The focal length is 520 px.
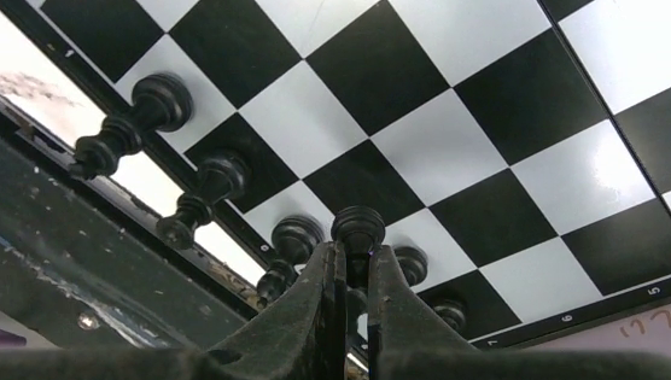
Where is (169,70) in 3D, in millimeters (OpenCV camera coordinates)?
(-53, -38, 173)

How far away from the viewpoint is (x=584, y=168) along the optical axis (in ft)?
0.494

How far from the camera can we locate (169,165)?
0.198m

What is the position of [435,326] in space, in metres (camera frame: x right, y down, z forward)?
(0.016, 0.022, 0.084)

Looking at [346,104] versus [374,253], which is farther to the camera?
[346,104]

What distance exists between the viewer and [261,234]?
205mm

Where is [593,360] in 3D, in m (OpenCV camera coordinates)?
(0.016, 0.011, 0.032)

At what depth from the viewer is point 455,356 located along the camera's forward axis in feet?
0.109

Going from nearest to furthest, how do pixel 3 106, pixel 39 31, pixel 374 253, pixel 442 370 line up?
1. pixel 442 370
2. pixel 374 253
3. pixel 39 31
4. pixel 3 106

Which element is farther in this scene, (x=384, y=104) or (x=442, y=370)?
(x=384, y=104)

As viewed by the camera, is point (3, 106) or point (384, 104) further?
point (3, 106)

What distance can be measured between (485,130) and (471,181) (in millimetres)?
19

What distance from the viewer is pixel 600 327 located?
18.5cm

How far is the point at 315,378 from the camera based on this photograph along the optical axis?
64mm

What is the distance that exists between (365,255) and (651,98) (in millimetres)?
87

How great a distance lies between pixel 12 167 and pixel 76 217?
3.5 centimetres

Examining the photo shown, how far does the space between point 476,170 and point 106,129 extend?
110 millimetres

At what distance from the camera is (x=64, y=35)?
0.178m

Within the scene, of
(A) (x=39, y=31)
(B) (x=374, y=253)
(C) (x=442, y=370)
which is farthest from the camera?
(A) (x=39, y=31)

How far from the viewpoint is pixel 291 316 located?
0.091m

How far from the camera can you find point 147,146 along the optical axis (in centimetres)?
19.5

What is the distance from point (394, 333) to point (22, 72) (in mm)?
199

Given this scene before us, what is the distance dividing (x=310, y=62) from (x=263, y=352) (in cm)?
10.3
